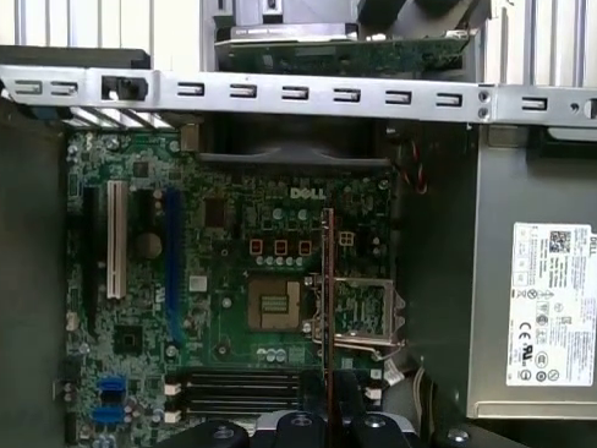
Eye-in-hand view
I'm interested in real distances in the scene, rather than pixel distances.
> Let me check the distance from pixel 159,22 to pixel 536,130.
Roughly 11.2 in in a straight line.
> What's the length of the vector from the CPU socket located at 367,311 to pixel 141,246?
About 6.9 in.
> Please estimate how far pixel 78,432 lies from pixel 409,233.
roughly 11.5 in
> Which one is farther, camera-wise: the CPU socket located at 367,311 or pixel 536,130?
The CPU socket located at 367,311 sits farther back.
> Estimate the camera's range to pixel 69,273.
14.2 in or so.
> distance from camera to pixel 409,233?
Maybe 13.7 in.
